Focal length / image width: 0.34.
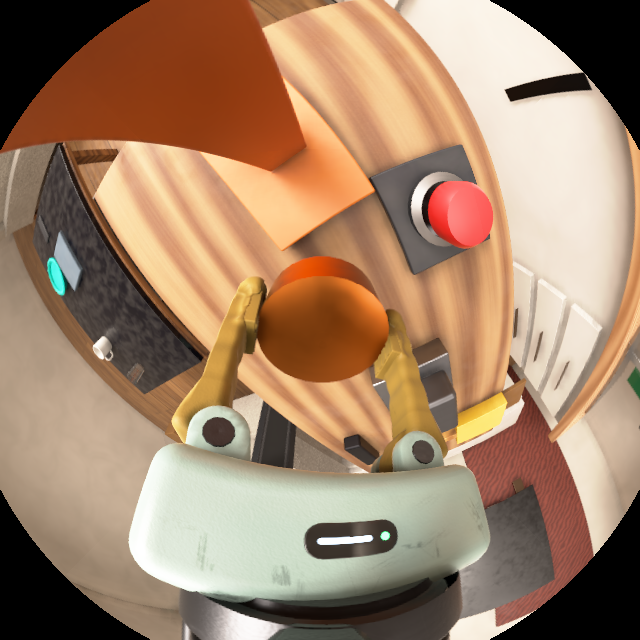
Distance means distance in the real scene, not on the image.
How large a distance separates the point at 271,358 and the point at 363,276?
2.69 inches

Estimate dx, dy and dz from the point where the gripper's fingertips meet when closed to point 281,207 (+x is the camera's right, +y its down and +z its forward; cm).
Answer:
(-3.1, -8.2, 1.4)

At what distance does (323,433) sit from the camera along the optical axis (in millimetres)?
376

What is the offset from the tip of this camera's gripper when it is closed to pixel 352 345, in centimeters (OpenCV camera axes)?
(1.6, 1.7, -2.3)

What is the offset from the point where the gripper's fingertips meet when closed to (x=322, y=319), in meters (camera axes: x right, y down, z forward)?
(0.000, 0.004, -0.032)

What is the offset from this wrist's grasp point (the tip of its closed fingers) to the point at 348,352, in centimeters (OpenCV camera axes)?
(1.4, 2.1, -2.0)

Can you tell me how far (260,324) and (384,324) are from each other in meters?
0.063

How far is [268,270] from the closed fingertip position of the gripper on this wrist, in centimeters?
9.5

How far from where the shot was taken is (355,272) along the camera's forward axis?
0.358 feet

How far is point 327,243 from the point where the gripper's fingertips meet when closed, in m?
0.084

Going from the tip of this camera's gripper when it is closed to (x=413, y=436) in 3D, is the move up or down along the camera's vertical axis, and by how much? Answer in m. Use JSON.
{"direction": "down", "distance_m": 0.044}

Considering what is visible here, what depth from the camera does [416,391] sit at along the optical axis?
0.085m

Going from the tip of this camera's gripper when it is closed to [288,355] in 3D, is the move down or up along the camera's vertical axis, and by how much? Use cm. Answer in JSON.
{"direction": "down", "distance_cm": 2.3}

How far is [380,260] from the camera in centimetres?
19.6

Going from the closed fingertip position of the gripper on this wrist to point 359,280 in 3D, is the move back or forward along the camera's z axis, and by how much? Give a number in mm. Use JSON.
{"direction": "back", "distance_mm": 35}

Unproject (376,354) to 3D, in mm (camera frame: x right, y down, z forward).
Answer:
(32, 19, 119)

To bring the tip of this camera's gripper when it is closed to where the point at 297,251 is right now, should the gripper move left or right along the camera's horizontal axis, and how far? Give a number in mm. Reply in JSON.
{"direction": "left", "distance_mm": 22}

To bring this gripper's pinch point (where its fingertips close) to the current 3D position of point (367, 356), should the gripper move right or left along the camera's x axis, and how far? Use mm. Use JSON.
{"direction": "right", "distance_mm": 25}

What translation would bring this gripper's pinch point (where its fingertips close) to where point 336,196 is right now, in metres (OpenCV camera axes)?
(0.011, -0.089, 0.009)

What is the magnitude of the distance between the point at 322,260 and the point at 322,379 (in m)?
0.070
